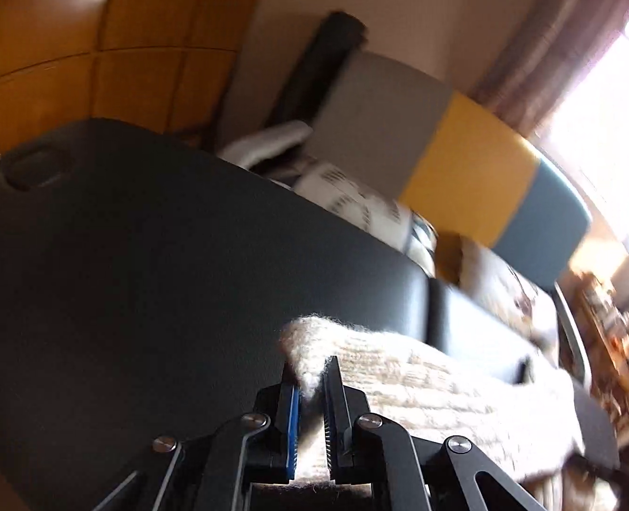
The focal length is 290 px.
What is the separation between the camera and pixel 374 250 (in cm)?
47.0

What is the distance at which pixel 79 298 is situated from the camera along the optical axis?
21.8cm

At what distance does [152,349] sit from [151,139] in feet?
1.535

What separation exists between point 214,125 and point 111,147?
3.115ft

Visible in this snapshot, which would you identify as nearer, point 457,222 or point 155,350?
point 155,350

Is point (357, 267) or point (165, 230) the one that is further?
point (357, 267)

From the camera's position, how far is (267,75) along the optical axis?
1.108m

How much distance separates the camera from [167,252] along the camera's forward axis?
0.308 m

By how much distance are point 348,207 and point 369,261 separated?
32.1cm

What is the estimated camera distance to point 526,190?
2.653 feet

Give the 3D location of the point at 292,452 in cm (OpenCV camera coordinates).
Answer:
(-0.6, 5.4, 6.8)

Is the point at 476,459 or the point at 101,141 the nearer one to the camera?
the point at 476,459

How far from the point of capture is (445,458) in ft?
0.186

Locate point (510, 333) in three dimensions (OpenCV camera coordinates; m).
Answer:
(0.372, 0.137, 0.449)

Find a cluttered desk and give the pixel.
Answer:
(615, 313)

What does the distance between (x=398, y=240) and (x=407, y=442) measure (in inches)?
27.49

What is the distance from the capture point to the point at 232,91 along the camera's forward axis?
1.196 meters

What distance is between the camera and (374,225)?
727 millimetres
